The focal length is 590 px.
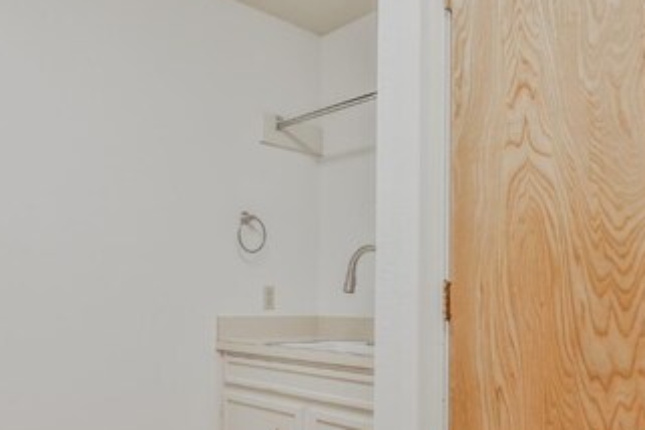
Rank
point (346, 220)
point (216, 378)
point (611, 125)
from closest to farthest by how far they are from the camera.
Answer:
point (611, 125) → point (216, 378) → point (346, 220)

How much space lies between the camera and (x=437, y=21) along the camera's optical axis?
62.1 inches

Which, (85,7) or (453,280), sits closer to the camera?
(453,280)

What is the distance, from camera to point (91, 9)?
2413mm

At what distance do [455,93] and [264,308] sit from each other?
1.65m

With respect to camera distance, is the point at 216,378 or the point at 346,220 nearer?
the point at 216,378

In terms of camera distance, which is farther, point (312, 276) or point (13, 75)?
point (312, 276)

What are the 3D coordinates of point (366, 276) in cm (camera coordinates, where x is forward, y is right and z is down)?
(301, 21, 32)

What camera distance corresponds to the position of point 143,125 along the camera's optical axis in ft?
8.24

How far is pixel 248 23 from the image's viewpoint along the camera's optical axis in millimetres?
2996

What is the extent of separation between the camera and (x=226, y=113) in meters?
2.83

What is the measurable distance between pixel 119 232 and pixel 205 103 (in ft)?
2.47

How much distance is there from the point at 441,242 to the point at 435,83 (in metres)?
0.40

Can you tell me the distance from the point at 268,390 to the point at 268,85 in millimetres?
1535

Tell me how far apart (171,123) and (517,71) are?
5.33ft

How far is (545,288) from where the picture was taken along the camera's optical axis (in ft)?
4.32

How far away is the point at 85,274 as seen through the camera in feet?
7.38

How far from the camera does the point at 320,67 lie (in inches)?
131

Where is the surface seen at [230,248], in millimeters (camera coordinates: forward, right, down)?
(2754, -447, 163)

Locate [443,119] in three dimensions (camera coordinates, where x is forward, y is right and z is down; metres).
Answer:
(1.54, 0.29, -0.23)

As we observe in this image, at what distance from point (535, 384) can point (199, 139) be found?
1.88 metres

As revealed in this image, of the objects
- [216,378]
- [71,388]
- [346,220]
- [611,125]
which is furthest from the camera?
[346,220]

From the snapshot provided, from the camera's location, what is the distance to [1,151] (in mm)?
2088
